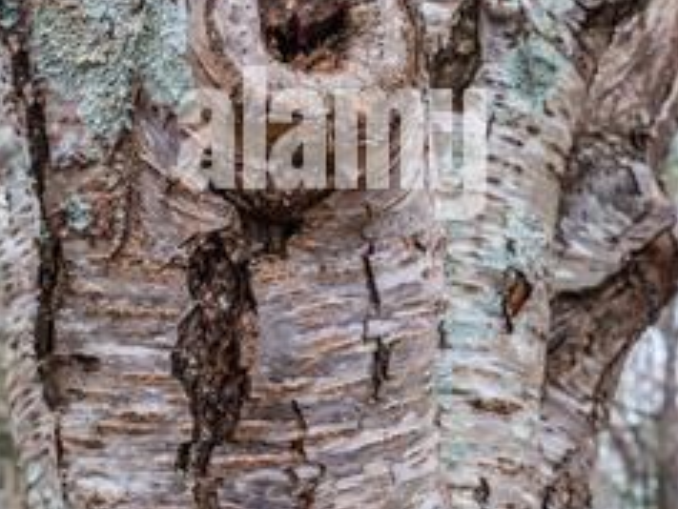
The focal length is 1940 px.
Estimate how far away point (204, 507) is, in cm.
146.4
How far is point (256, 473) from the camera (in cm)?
146.9
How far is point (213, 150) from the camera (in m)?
1.449
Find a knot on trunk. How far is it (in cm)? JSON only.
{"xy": [298, 52], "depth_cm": 148.6}
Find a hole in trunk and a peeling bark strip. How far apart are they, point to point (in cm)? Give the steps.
Hole in trunk: pixel (304, 10), depth ≈ 148.9 cm
Peeling bark strip: pixel (215, 350), depth ≈ 147.2 cm
Gap across the image ≈ 26.8 cm
Depth gap = 148.9 - 147.2 = 1.7 cm
Straight-line distance = √(gap across the image² + depth gap²) = √(26.8² + 1.7²) = 26.9 cm
